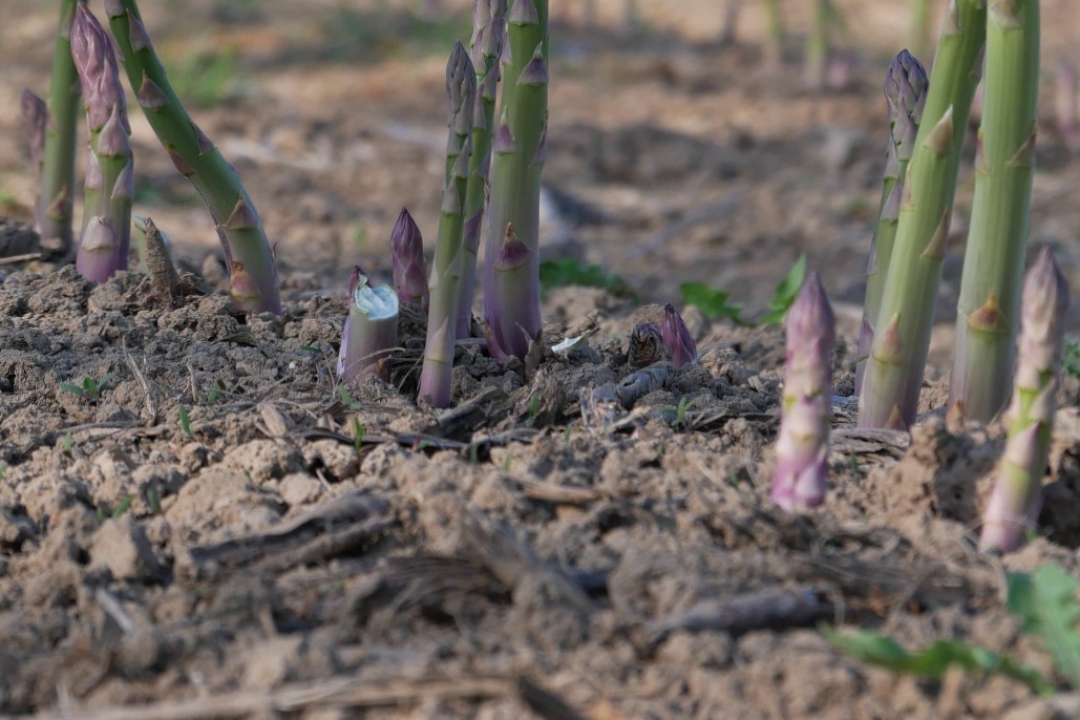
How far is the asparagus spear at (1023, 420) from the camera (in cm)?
358.0
